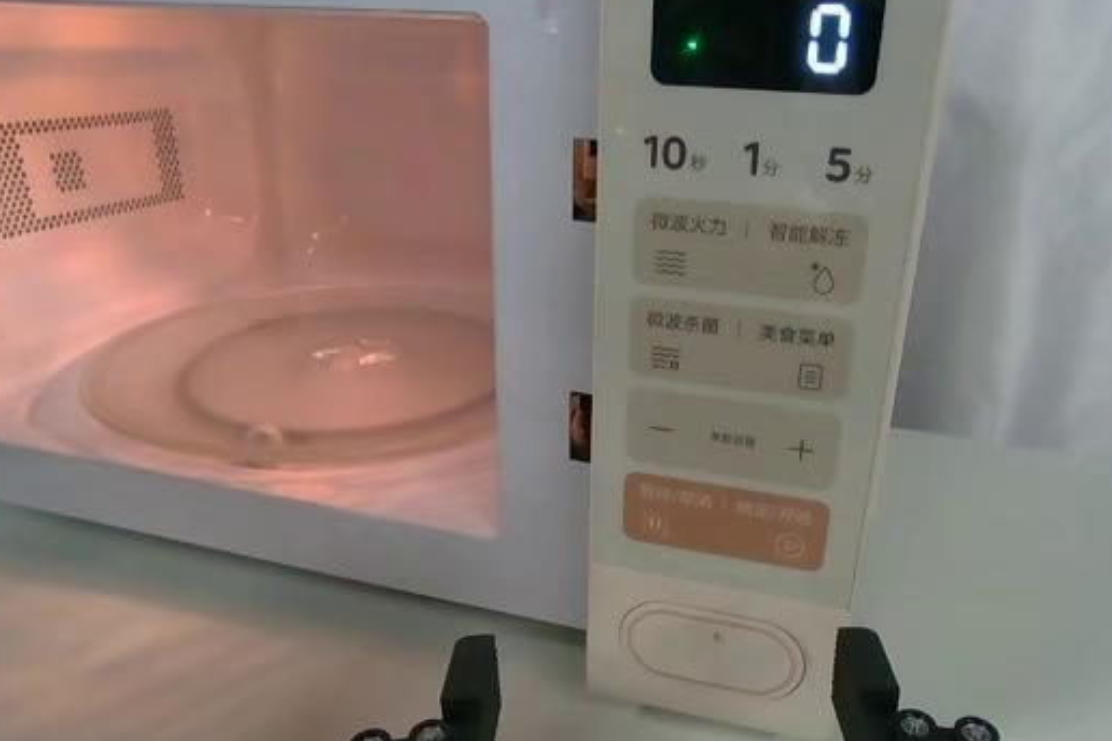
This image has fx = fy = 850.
- the button seen at column 729, row 651 overall length: 57 millimeters
- the button seen at column 729, row 651 range from camera: 261 millimeters
- the display seen at column 740, row 35 depth: 197 millimeters
